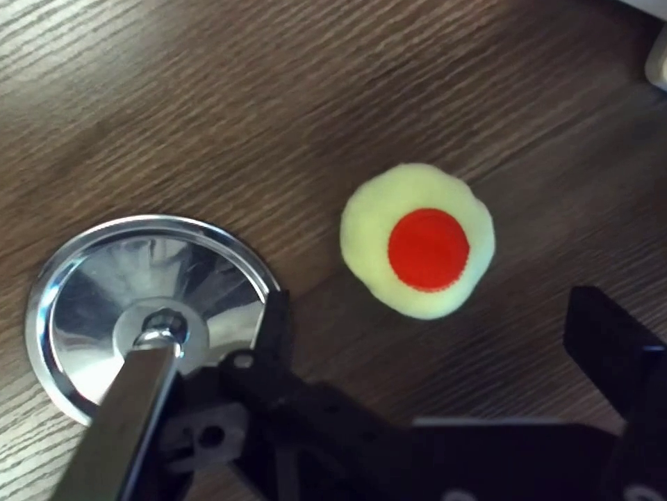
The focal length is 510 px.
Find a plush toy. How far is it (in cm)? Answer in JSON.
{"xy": [418, 242], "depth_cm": 18.0}
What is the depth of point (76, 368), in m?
0.200
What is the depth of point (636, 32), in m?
0.189
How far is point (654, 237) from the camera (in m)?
0.218
